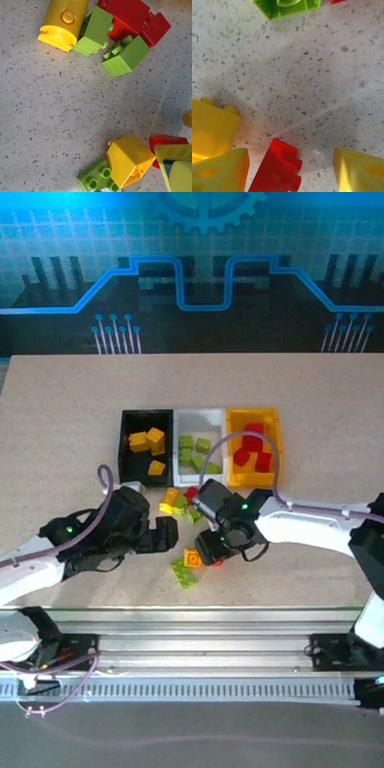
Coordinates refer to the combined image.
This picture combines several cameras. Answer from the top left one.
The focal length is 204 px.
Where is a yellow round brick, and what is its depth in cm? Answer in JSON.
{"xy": [64, 15], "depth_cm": 16.3}
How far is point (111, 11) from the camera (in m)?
0.177
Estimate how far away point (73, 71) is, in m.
0.195
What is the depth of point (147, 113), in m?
0.219
